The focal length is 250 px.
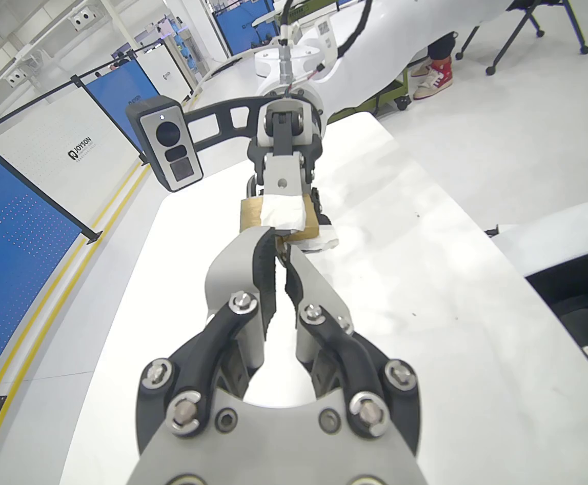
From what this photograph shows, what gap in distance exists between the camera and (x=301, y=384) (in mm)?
249

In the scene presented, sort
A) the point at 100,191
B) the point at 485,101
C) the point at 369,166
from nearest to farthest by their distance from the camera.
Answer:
1. the point at 369,166
2. the point at 485,101
3. the point at 100,191

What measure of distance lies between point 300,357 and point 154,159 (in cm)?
17.8

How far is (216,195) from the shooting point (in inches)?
22.89

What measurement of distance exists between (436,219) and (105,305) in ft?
5.96

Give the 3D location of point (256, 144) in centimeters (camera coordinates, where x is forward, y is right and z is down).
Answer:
(16.6, -2.6, -6.7)

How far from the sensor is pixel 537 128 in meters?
1.23

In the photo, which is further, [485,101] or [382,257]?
[485,101]

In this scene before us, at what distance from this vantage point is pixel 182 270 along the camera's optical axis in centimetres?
44.2

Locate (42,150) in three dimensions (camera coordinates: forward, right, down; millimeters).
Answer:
(1854, -2102, -777)

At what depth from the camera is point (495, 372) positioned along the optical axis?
202 millimetres

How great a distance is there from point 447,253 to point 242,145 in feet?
8.13

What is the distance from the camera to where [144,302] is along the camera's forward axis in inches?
16.60

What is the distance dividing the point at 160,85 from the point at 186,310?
15.172 ft

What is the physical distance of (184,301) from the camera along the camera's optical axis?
0.39 meters

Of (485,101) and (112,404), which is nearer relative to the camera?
(112,404)

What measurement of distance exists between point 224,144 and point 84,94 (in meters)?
1.56

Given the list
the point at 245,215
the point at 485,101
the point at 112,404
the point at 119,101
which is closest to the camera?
the point at 245,215

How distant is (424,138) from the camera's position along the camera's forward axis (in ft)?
4.92

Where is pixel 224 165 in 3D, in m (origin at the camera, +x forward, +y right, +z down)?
(2.265, -0.648, -0.712)

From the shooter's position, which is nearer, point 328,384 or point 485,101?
point 328,384

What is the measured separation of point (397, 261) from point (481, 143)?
1428 mm

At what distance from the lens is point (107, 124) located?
2.58m
